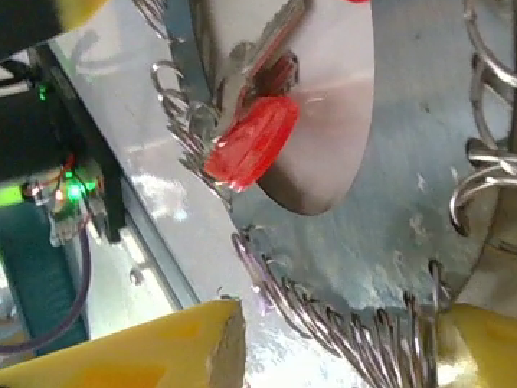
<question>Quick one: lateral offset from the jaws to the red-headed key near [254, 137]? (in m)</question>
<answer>left 0.020 m</answer>
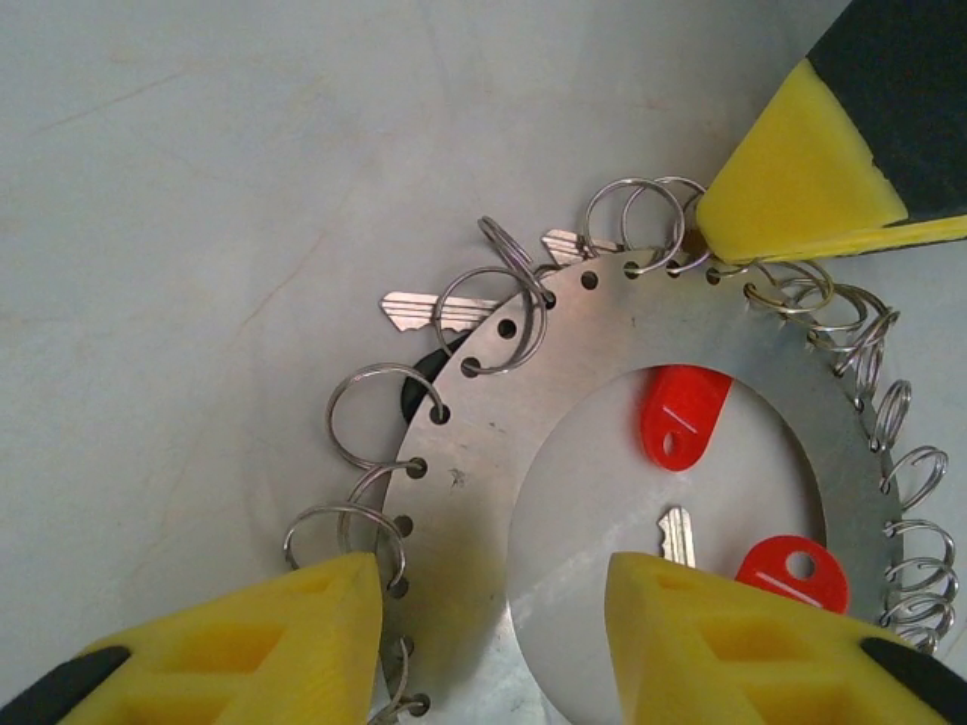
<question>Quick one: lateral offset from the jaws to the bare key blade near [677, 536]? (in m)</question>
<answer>right 0.045 m</answer>
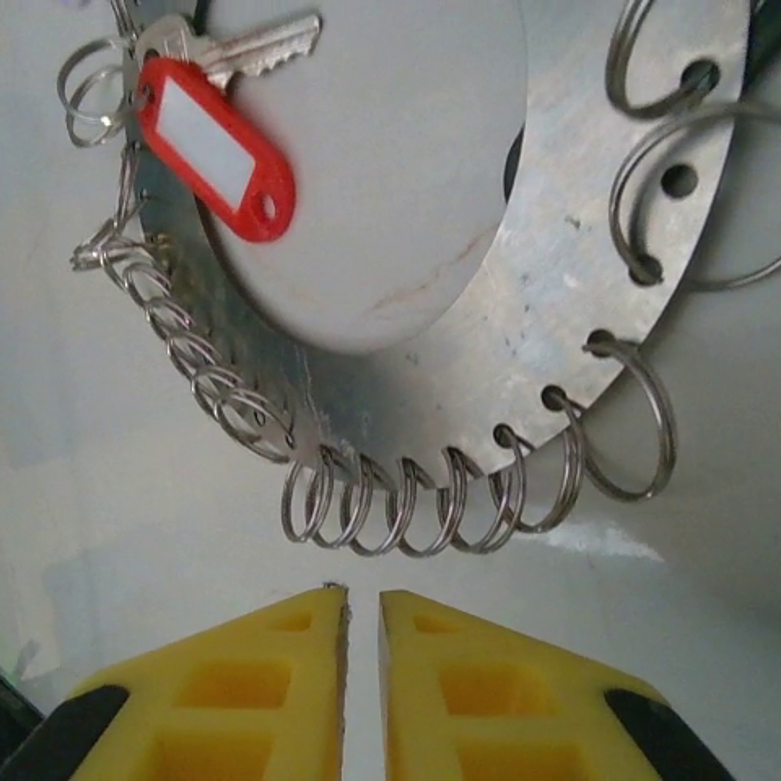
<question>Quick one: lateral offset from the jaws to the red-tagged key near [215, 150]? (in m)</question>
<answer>left 0.031 m</answer>
